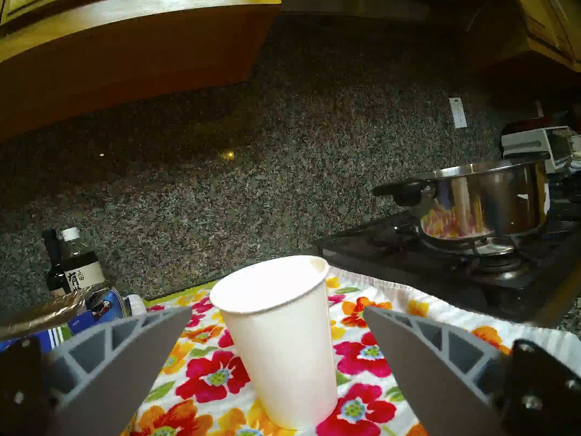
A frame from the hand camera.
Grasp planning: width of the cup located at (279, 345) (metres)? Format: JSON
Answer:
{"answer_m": 0.064}
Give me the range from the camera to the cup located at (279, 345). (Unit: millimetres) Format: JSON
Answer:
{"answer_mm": 151}
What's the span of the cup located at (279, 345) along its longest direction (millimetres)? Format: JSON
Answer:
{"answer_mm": 125}
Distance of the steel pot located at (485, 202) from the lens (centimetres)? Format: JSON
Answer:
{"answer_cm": 27.6}
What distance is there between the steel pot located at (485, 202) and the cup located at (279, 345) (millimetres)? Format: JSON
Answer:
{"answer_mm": 289}
